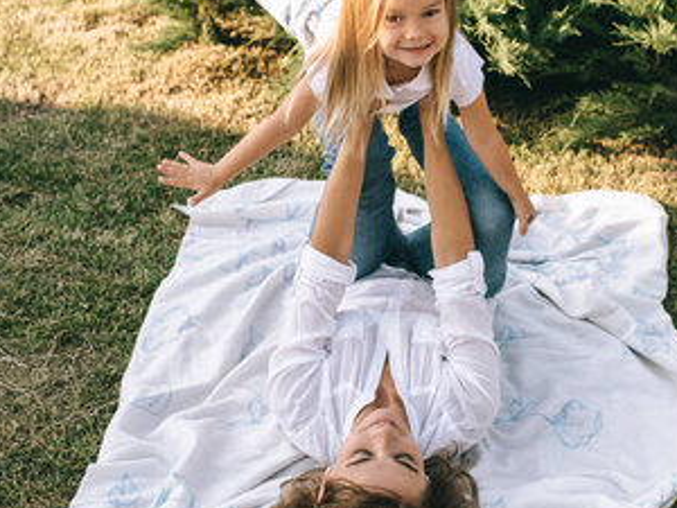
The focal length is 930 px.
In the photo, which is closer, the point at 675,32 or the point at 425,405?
the point at 425,405

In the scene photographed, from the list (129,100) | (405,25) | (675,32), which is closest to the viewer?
(405,25)

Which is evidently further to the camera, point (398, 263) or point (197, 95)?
point (197, 95)

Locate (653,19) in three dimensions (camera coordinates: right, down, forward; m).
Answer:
(1.50, -1.12, 4.31)

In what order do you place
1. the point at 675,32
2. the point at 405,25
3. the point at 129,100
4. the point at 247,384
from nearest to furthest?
the point at 405,25 → the point at 247,384 → the point at 675,32 → the point at 129,100

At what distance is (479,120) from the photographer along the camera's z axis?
3.31 m

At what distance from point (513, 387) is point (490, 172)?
80 centimetres

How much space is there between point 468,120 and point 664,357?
1.15m

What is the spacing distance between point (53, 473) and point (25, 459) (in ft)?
0.39

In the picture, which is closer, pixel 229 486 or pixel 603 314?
pixel 229 486

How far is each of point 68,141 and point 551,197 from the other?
245 cm

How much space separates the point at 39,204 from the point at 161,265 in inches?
29.9

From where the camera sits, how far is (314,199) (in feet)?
14.4

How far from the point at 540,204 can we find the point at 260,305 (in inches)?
56.0

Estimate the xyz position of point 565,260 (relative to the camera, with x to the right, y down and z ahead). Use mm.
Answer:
(998, 29, 4005)

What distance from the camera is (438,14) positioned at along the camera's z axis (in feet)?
9.42

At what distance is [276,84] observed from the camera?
5.29 meters

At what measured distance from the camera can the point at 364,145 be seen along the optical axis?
315 centimetres

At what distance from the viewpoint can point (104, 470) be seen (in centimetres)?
307

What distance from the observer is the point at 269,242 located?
415 centimetres

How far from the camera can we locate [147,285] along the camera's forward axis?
397 cm

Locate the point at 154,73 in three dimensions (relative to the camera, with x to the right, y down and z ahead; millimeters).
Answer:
(-1047, -1040, 5540)

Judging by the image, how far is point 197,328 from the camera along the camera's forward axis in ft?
12.1
